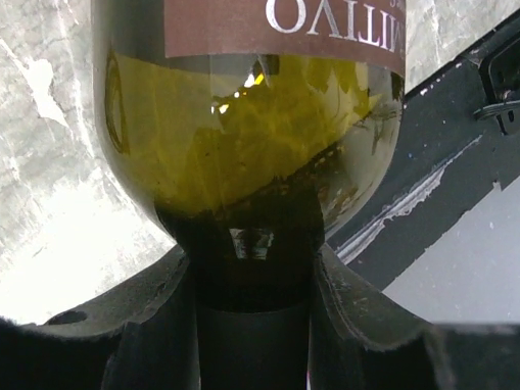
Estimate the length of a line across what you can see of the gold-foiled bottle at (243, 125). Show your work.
True span ≈ 6.7 cm
Opposite edges: (97, 125), (398, 125)
Span in the image = 398 - 97 = 301 px
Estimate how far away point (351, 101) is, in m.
0.09
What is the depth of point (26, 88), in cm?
21.3
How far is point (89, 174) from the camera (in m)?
0.23
